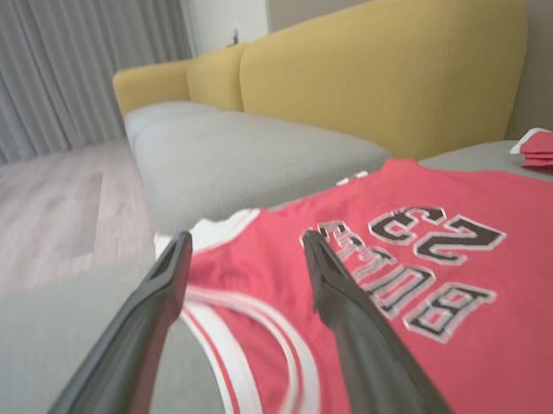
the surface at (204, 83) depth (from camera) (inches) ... 79.3
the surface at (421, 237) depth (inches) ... 11.0
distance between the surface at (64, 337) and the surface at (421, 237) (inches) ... 13.0
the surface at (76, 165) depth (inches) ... 88.1
